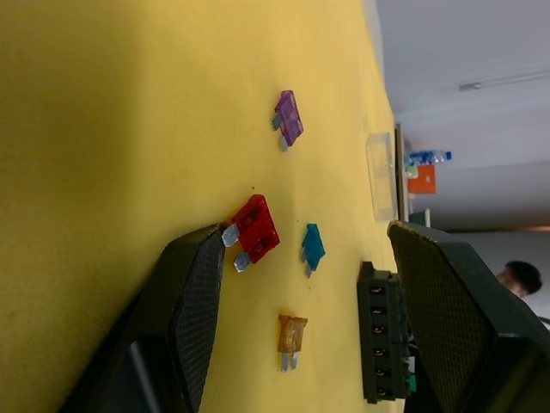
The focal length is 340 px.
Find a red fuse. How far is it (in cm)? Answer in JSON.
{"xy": [255, 229], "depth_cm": 10.3}
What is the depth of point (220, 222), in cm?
9.8
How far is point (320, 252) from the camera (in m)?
0.17
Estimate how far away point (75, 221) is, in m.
0.06
